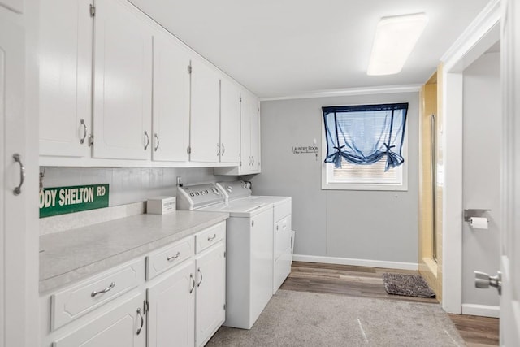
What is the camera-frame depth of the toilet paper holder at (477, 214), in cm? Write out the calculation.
Edges: (463, 210), (490, 210)
True span across the line of sight ≈ 23.9 cm
Span in the image = 490 − 463 = 27 px
Focal length ≈ 330 px
Distance = focal length × true span ÷ span in the image = 330 × 23.9 ÷ 27 = 292.1 cm
